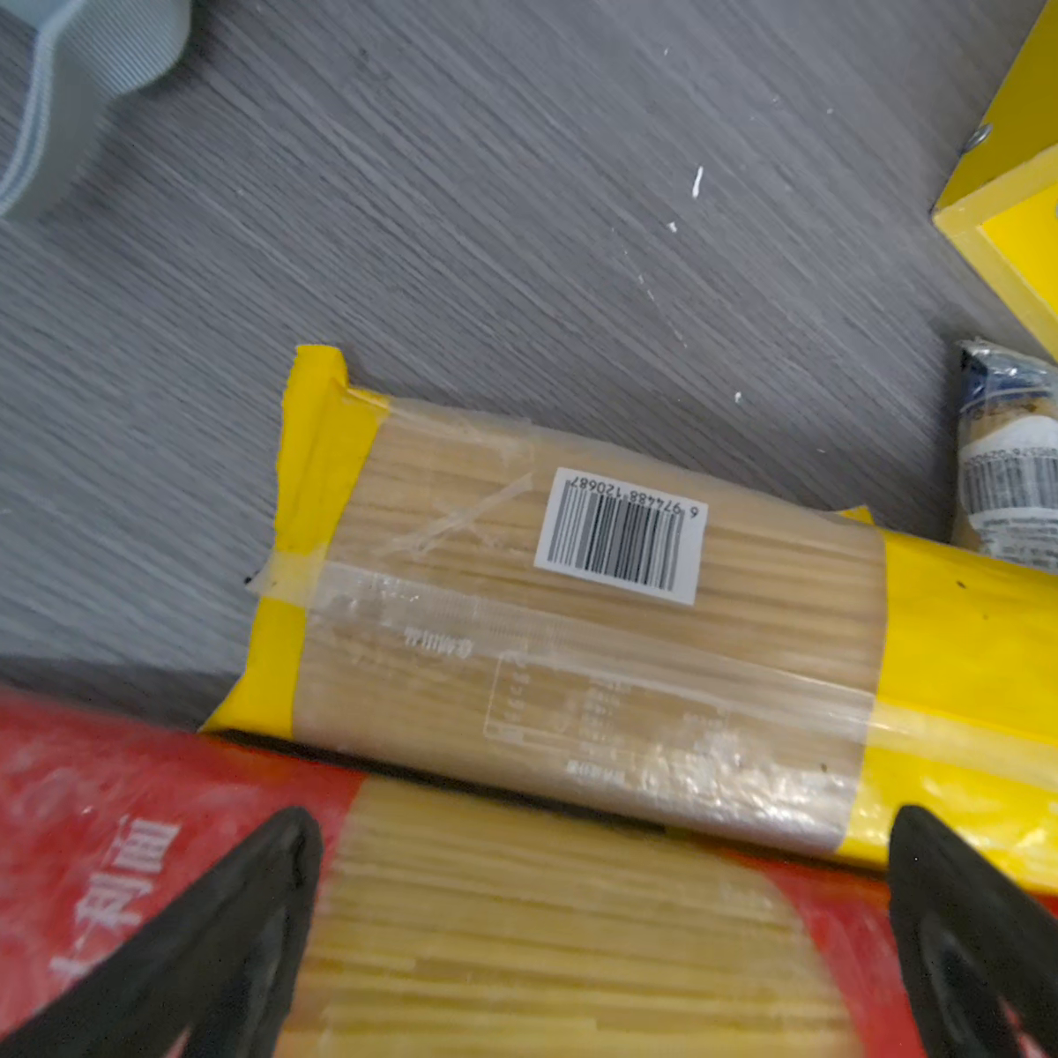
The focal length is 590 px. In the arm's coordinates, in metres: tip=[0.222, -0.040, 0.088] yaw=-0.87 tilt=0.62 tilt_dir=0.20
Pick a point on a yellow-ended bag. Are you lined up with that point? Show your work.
Yellow-ended bag: at (547, 614)
Where the gripper would land if lowered straight down: (528, 760)
Offset right in the image: about 0.004 m
Offset up in the image: about 0.031 m
Image right, in the arm's axes = (cos(yaw), sin(yaw)) = (cos(-0.87), sin(-0.87)) = (0.645, -0.764)
Image up, in the arm's axes = (-sin(yaw), cos(yaw)) = (0.764, 0.645)
Move = offset right * image right + offset up * image up = 0.004 * (0.645, -0.764) + 0.031 * (0.764, 0.645) = (0.026, 0.017) m
Goal = tip + move = (0.222, -0.040) + (0.026, 0.017) = (0.248, -0.023) m
Length of the move = sqrt(0.026^2 + 0.017^2) = 0.031 m
Lined up (within 0.02 m)? 0.031 >= 0.02, so no
